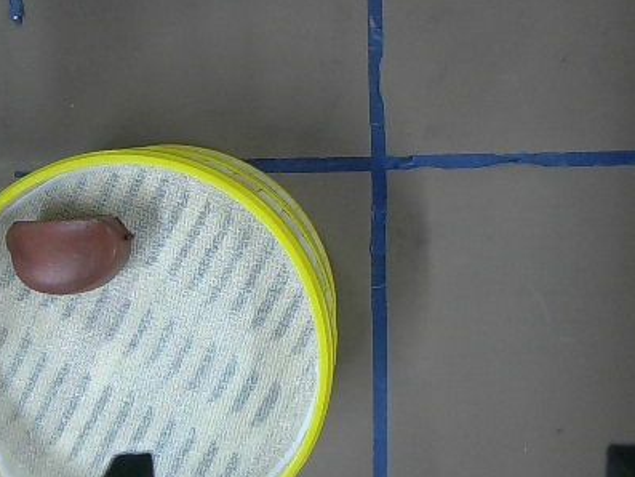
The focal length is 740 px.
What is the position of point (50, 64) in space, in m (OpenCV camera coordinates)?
(-0.181, -0.118, 0.499)

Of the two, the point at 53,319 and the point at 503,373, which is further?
the point at 503,373

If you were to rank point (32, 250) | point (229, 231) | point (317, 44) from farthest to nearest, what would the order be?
point (317, 44), point (229, 231), point (32, 250)

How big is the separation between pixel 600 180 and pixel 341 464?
264 millimetres

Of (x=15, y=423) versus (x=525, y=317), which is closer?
(x=15, y=423)

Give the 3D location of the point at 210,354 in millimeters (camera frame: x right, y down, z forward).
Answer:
(-62, 67, 434)

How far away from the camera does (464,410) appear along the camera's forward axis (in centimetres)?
52.2

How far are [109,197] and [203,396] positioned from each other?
0.127m

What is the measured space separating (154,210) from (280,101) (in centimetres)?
12.7

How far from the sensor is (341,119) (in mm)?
496

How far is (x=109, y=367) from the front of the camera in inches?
17.18

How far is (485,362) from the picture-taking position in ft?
1.693

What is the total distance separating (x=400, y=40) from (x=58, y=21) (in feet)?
0.755

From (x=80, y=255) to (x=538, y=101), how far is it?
30.5 cm

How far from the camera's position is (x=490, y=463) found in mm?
526

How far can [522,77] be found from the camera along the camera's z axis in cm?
48.8

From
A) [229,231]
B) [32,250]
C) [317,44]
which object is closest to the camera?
[32,250]

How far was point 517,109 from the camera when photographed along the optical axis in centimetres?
49.1

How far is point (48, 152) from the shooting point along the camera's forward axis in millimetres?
508

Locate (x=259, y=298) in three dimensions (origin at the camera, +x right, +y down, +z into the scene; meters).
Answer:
(-0.033, 0.034, 0.427)

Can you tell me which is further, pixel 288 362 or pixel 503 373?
pixel 503 373

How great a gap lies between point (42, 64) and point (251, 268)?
0.215m

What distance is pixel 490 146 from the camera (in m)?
0.495
